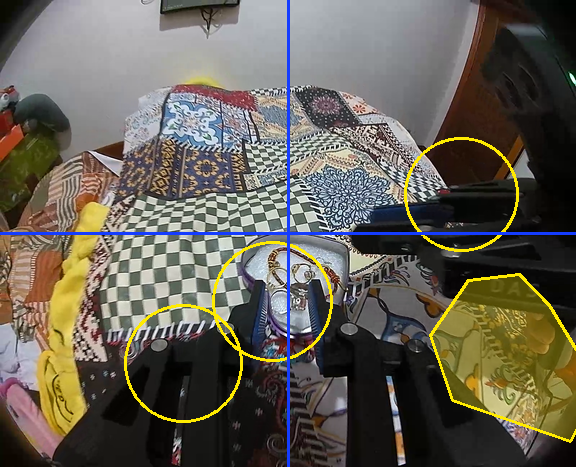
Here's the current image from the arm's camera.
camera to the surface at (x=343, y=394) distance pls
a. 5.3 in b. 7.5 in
a
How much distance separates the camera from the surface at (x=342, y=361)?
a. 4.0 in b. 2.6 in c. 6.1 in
b
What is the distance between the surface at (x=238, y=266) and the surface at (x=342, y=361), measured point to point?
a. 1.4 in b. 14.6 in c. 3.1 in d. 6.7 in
d
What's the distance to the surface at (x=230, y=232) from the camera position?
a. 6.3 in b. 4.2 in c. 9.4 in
c
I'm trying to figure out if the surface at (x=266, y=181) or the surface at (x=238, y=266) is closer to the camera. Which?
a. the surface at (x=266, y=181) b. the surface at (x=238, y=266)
b
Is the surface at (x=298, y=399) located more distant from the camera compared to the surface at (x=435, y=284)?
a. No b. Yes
a
